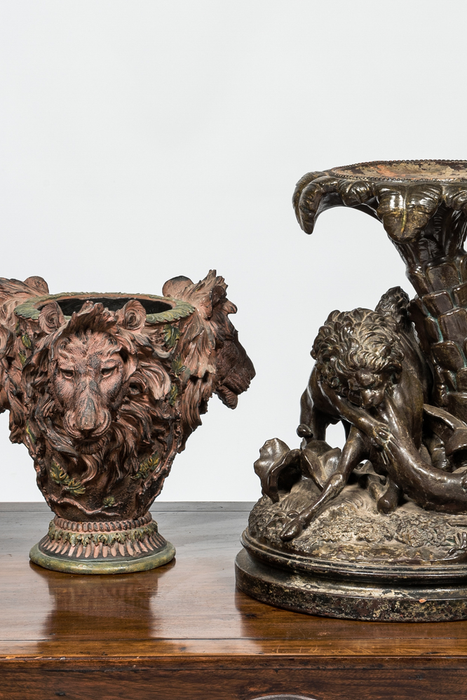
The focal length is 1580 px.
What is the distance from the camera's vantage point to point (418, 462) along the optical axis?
7.98 ft

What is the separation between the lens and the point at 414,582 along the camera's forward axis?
238 cm

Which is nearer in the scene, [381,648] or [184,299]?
[381,648]

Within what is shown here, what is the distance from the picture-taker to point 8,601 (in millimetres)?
2529

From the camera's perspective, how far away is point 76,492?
2.60 metres

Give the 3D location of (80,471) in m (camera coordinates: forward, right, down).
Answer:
(2.57, -0.25, 0.20)

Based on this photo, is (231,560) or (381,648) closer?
(381,648)

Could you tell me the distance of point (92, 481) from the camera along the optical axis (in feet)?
8.46

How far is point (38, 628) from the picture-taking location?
94.7 inches

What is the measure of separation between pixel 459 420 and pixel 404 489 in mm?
165

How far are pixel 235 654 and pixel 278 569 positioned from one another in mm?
241

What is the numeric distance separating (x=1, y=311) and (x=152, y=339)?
1.00 ft

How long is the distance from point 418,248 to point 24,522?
3.17 ft

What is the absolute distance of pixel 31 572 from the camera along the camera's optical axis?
8.77 ft

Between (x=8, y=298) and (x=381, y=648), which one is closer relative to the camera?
(x=381, y=648)

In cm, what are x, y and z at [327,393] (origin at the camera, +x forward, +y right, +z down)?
(252, 15, 7)

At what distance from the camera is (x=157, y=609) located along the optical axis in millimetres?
2485

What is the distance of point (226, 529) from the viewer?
291 cm

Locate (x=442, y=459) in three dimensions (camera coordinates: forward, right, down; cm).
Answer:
(250, 33, 17)

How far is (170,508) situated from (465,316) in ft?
2.67

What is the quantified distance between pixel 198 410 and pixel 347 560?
42cm
